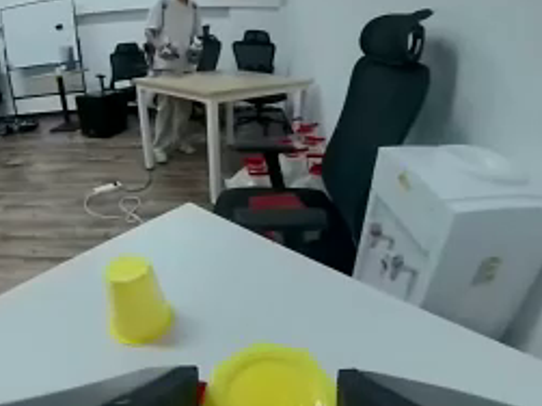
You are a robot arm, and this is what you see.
Is the yellow plastic cup near <141, 316> more than 0.09 m in width? Return JSON.
Answer: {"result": false}
Which of the whiteboard near <42, 26> and the yellow plastic cup near <141, 316> is at the greater distance from the camera? Return JSON.
Answer: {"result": "whiteboard"}
